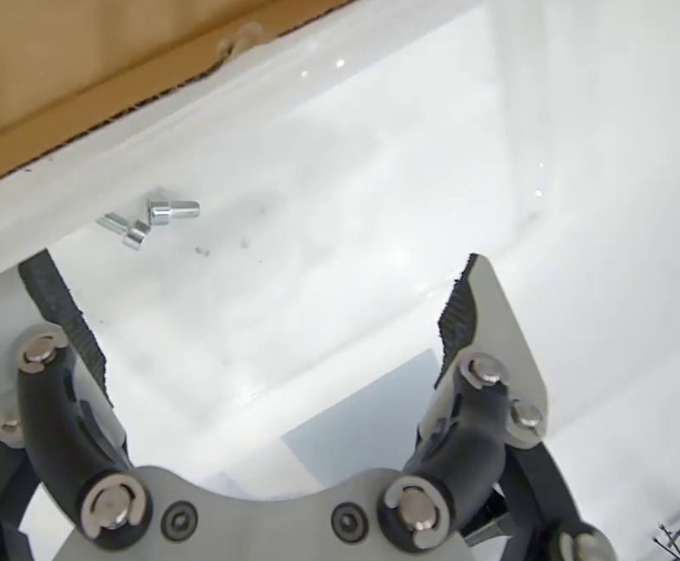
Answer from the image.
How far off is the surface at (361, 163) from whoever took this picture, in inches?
7.8 inches
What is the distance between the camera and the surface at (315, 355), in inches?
10.0 inches
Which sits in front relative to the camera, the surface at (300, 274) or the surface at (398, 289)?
The surface at (300, 274)
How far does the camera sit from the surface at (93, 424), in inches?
2.8 inches
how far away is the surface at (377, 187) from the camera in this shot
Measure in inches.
8.3 inches
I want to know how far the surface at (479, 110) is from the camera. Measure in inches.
8.4 inches
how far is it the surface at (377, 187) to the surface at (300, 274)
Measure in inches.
2.4 inches
